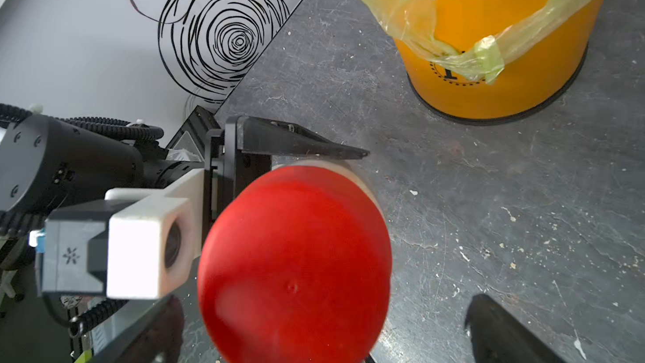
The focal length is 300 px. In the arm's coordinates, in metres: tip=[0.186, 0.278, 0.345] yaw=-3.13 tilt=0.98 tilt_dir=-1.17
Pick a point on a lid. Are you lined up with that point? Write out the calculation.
Lid: pixel (292, 289)
Spot straight below the gripper: (329, 308)
Gap right in the picture ≈ -0.008 m
Gap up in the picture ≈ 0.006 m
Picture right, in the arm's axes = (cos(yaw), sin(yaw)) = (cos(-3.13), sin(-3.13)) = (-1.000, -0.012)
Picture up, in the arm's axes = (-sin(yaw), cos(yaw)) = (0.012, -1.000)
Move = gap right · picture right + gap up · picture up = -0.008 · (-1.000, -0.012) + 0.006 · (0.012, -1.000) = (0.008, -0.006) m
New position = tip + move = (0.186, 0.278) + (0.008, -0.006) = (0.194, 0.272) m
Distance to move = √(0.008² + (-0.006)²) = 0.010 m
Lined up (within 0.02 m)? 0.010 < 0.02, so yes
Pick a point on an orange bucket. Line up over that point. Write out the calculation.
Orange bucket: pixel (495, 38)
Spot straight below the gripper: (329, 308)
Gap right in the picture ≈ 0.077 m
Gap up in the picture ≈ 0.178 m
Picture right, in the arm's axes = (cos(yaw), sin(yaw)) = (cos(-3.13), sin(-3.13)) = (-1.000, -0.012)
Picture up, in the arm's axes = (-sin(yaw), cos(yaw)) = (0.012, -1.000)
Move = gap right · picture right + gap up · picture up = 0.077 · (-1.000, -0.012) + 0.178 · (0.012, -1.000) = (-0.075, -0.179) m
New position = tip + move = (0.186, 0.278) + (-0.075, -0.179) = (0.111, 0.099) m
Distance to move = √((-0.075)² + (-0.179)²) = 0.194 m
Lined up to begin with (within 0.02 m)? 0.194 ≥ 0.02, so no
